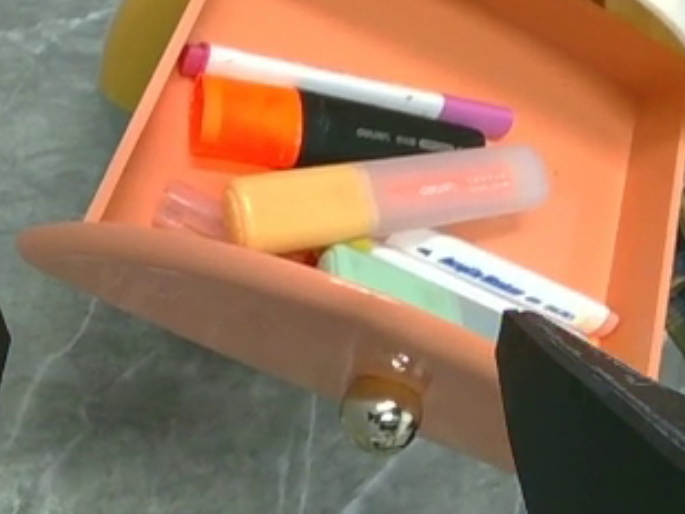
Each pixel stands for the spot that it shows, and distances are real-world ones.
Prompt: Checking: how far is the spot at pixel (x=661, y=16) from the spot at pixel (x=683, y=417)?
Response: 0.210 m

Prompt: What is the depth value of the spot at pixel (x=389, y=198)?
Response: 0.266 m

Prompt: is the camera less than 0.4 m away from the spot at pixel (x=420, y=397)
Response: yes

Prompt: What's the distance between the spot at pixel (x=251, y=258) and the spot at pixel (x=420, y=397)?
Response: 0.070 m

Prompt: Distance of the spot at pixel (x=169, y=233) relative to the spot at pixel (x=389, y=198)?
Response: 0.079 m

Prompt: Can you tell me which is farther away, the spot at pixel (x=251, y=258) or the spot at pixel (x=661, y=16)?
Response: the spot at pixel (x=661, y=16)

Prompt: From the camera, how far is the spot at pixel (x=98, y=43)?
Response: 0.467 m

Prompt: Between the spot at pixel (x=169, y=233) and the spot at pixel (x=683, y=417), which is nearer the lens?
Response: the spot at pixel (x=683, y=417)

